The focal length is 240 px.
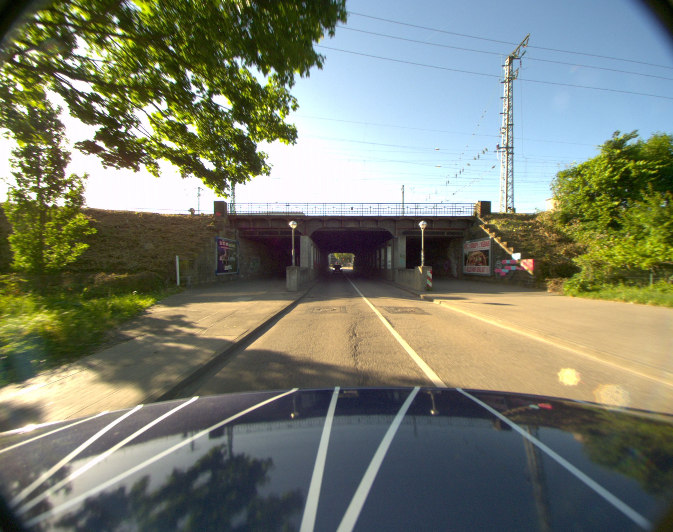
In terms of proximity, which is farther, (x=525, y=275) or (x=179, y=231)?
(x=179, y=231)

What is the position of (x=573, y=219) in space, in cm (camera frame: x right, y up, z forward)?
(1574, 327, 1580)

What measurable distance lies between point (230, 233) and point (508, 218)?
22254 mm

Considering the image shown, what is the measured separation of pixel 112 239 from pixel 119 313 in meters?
11.4

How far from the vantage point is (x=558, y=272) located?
44.0 feet

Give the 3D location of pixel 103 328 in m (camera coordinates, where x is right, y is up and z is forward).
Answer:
(-5.47, -1.40, 5.52)

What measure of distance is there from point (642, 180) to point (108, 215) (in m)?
33.8

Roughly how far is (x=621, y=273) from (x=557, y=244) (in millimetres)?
4947

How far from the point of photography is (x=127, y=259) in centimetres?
1325

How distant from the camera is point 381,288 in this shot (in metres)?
18.0

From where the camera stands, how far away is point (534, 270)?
13.5m

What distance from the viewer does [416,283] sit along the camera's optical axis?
46.6 feet

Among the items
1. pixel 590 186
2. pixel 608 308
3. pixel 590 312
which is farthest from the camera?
pixel 590 186

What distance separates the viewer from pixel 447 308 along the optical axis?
30.6 ft

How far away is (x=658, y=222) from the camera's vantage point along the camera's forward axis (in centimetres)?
895

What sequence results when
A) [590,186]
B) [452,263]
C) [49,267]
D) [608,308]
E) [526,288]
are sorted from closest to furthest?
[608,308] < [49,267] < [526,288] < [590,186] < [452,263]

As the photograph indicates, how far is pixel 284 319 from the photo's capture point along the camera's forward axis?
25.0 feet

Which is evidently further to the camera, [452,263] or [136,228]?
[452,263]

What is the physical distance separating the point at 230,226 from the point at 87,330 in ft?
54.0

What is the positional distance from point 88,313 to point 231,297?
19.5 ft

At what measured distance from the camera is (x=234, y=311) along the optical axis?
810cm

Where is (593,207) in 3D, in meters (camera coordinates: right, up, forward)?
(16.24, 3.84, 14.98)
